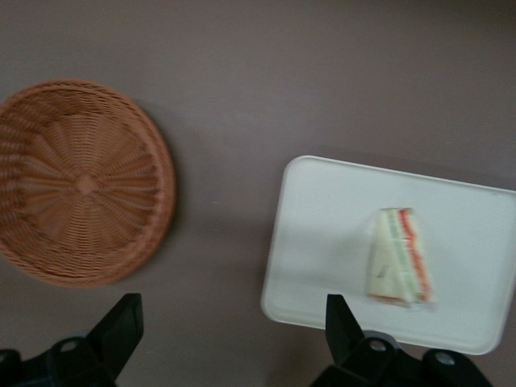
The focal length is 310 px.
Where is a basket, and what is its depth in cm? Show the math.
Pixel: (89, 177)
Edges: (87, 81), (87, 286)
Size in pixels = 286 - 81 = 205 px
Actual size ≈ 28.8 cm
Depth = focal length * actual size / size in pixels = 310 * 28.8 / 205 = 43.6 cm
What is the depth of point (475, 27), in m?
0.45
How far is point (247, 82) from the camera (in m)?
0.47
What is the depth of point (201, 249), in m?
0.49
